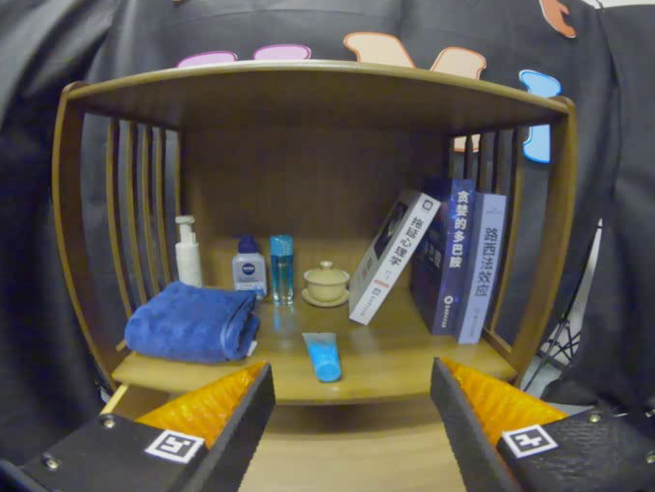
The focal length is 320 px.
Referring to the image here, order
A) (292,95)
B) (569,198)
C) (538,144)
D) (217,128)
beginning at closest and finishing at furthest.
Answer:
(569,198), (292,95), (217,128), (538,144)

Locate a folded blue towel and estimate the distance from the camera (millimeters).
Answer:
[191,325], 361 millimeters

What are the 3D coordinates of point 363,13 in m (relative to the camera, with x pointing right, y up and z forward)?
(0.066, 0.621, 0.540)

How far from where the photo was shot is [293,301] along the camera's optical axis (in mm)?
583

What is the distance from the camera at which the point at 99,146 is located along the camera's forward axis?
57.1 cm

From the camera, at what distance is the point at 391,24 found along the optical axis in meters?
0.55

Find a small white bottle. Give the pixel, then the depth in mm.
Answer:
(249, 265), 557 mm

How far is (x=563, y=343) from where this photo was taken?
1.05 m

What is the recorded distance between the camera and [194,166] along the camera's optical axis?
57.0 centimetres

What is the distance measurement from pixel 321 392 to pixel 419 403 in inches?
8.92

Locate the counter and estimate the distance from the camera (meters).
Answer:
[396, 359], 0.396 meters

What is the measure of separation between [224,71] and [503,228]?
1.304 feet

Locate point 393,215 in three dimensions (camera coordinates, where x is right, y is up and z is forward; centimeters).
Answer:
(11.8, 6.3, 55.6)

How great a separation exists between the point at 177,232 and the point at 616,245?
4.200 ft

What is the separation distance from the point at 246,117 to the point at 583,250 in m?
1.06

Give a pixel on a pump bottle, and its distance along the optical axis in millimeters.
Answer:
(187, 250), 507 millimeters

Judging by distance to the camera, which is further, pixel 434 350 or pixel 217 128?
pixel 217 128

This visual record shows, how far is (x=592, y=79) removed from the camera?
1.915 feet

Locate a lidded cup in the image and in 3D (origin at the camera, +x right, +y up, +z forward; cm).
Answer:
(327, 283), at (-0.1, -7.3, 53.7)

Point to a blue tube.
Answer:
[324,356]

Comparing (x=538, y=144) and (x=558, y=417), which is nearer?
(x=558, y=417)

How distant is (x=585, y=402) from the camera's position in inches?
33.63

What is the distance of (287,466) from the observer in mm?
326
